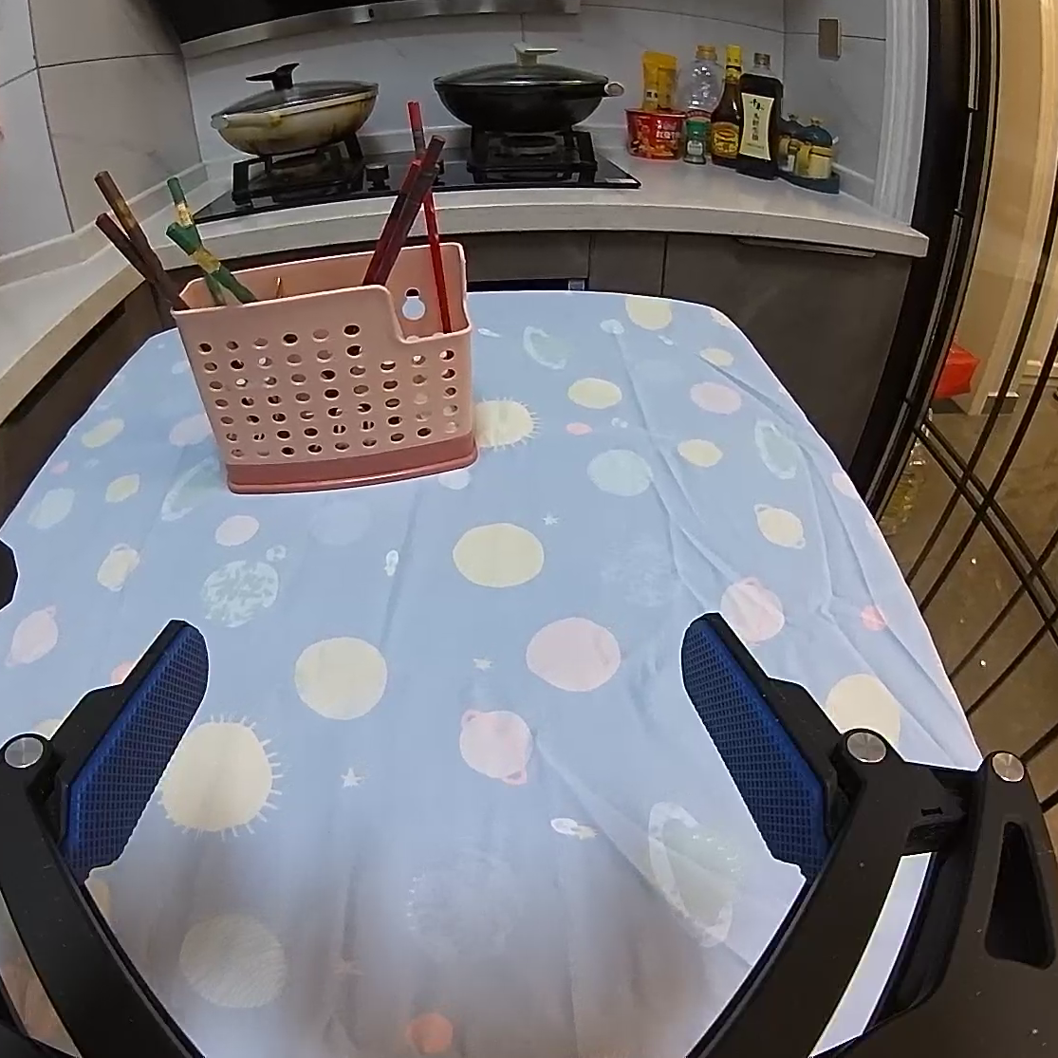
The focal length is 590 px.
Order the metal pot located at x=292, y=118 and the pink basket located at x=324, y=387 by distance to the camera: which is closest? the pink basket
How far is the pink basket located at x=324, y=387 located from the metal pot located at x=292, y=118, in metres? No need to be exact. 0.74m
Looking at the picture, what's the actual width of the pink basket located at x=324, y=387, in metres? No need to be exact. 0.18m
